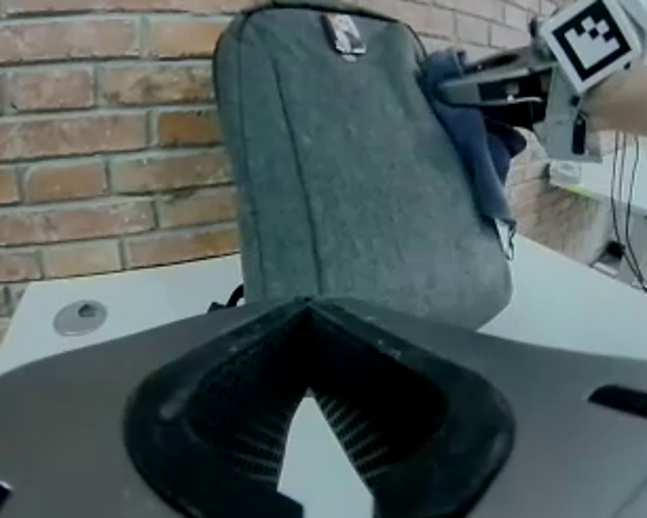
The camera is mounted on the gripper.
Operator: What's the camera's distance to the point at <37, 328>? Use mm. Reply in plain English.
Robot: The distance between the camera and the point at <37, 328> comes out to 311 mm.
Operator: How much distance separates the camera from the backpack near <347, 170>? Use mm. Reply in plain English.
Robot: Looking through the camera, the backpack near <347, 170> is about 252 mm away.
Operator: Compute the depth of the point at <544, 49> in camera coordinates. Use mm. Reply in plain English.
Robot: From the look of it, the point at <544, 49> is 208 mm from the camera.
